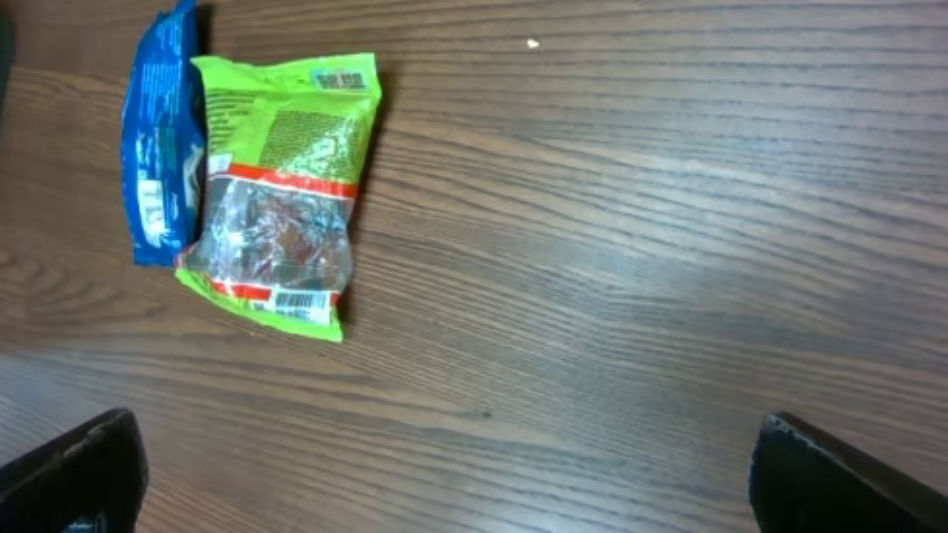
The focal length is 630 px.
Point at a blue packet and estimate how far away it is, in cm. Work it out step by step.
Position in the image: (163, 109)
Endpoints: (162, 12), (162, 264)
Size in the image = 264 - 12 = 252 px
Physical size ≈ 17.8 cm
Depth = focal length * physical size / size in the image = 630 * 17.8 / 252 = 44.5 cm
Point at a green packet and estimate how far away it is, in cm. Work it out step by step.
Position in the image: (291, 111)
Endpoints: (268, 324), (287, 63)
Size in the image = sqrt((287 - 268)^2 + (324 - 63)^2) = 262 px
Physical size ≈ 16.8 cm
Depth = focal length * physical size / size in the image = 630 * 16.8 / 262 = 40.4 cm
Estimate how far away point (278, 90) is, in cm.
40.0
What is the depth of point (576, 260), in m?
0.35
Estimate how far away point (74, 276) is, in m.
0.51
